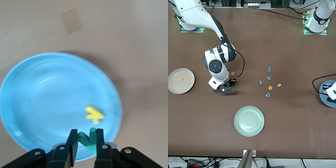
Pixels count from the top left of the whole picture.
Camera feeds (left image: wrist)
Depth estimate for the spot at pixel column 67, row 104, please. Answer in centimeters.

Roughly 24 cm.

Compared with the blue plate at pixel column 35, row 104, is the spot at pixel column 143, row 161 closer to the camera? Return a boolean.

True

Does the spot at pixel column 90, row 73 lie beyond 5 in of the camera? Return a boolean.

True

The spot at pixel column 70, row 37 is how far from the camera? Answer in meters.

Roughly 0.21 m.

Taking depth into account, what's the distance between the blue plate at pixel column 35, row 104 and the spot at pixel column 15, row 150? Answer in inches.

Roughly 5 in.

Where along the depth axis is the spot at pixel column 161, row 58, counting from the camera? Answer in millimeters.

Roughly 198 mm.

